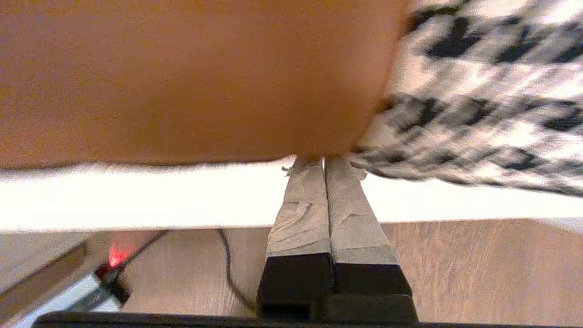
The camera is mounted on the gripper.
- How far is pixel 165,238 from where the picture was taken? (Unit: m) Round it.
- 0.73 meters.
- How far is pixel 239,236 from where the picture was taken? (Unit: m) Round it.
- 0.77 meters.
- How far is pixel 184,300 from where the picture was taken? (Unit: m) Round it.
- 0.75 meters.
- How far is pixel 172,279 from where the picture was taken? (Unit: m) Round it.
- 0.74 meters.
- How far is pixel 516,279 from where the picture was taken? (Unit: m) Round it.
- 0.93 meters.
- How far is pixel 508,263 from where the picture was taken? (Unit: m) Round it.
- 0.92 meters.
